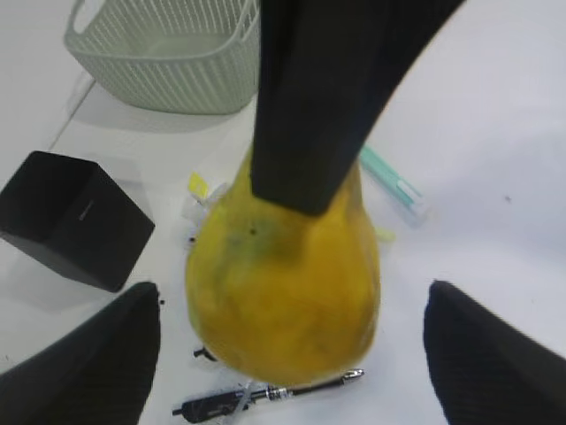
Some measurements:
Prompt: Say how far the spot at pixel (202, 376) is from the spot at pixel (406, 177). Measure in cm.
Response: Around 24.4 centimetres, point to point.

Prompt: Say how far the spot at pixel (17, 370) is from the spot at pixel (179, 275). Measure in cm.
Response: Around 32.4 centimetres, point to point.

Prompt: Say how far the spot at pixel (29, 234) is from the spot at pixel (372, 408). Measure in cm.
Response: Around 27.8 centimetres, point to point.

